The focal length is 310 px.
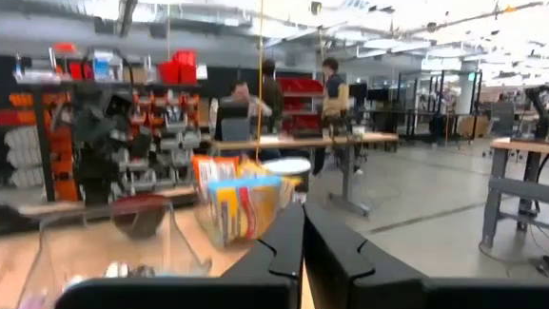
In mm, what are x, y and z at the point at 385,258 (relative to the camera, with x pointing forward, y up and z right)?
(65, -22, 23)

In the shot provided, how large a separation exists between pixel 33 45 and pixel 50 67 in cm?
261.5

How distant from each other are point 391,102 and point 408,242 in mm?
3916

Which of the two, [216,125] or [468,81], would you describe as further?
[468,81]

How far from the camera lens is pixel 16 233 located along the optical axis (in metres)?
0.593

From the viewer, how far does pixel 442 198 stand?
343.7 cm

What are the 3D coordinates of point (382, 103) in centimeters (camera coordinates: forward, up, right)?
(573.7, 95.0, 198.7)

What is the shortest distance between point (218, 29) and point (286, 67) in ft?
4.272

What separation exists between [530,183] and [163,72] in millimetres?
2662

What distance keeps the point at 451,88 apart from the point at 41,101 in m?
6.161

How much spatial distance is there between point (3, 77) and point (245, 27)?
133.76 inches

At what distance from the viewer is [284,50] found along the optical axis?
211.60 inches

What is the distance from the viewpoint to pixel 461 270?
6.506 feet

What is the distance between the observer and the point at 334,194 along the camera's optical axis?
3.478 m

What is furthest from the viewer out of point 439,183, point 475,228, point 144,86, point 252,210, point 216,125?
point 439,183

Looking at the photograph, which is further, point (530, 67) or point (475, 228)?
point (530, 67)

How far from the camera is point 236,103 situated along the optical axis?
94.08 inches

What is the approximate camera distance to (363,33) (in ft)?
18.035

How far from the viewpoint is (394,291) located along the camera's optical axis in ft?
0.138

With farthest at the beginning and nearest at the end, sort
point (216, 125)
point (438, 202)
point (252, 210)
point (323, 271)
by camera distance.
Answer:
point (438, 202), point (216, 125), point (252, 210), point (323, 271)

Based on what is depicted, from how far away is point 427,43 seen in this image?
5606mm

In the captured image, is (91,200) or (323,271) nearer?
(323,271)

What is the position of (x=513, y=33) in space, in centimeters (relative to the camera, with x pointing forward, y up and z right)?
(520.5, 202.6, 400.0)
